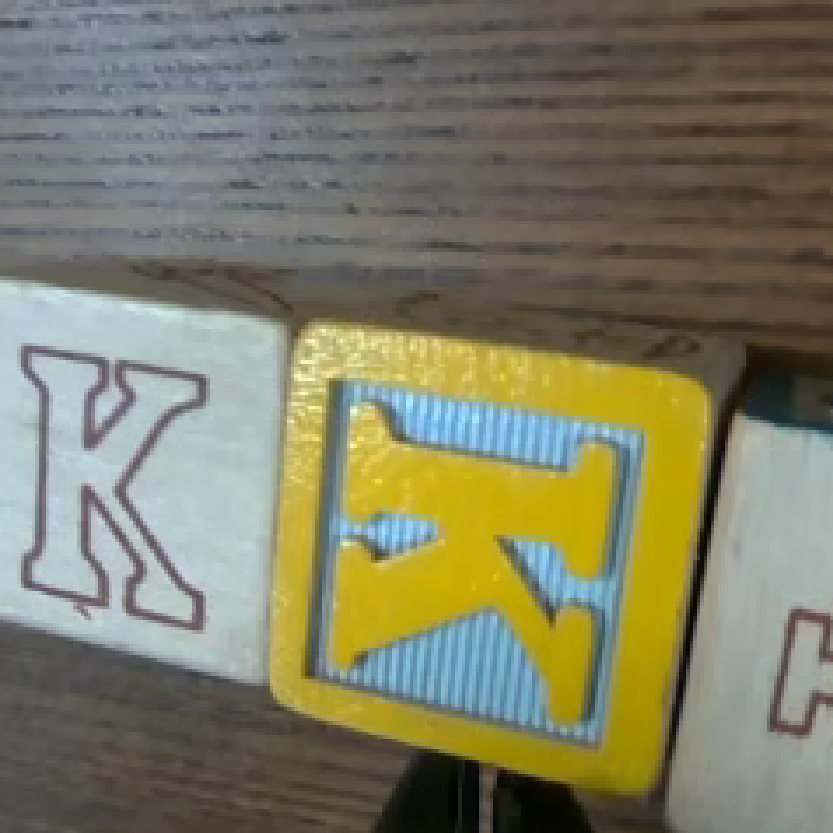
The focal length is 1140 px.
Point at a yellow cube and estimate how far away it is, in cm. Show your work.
Location: (498, 463)
Endpoints: (281, 491), (690, 571)
Size in pixels = √((690 − 281)² + (571 − 491)²) = 417 px
Actual size ≈ 2.9 cm
Depth = focal length × actual size / size in pixels = 1140 × 2.9 / 417 = 7.9 cm
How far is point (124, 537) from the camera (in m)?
0.087
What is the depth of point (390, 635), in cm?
8.0
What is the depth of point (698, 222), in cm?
10.0
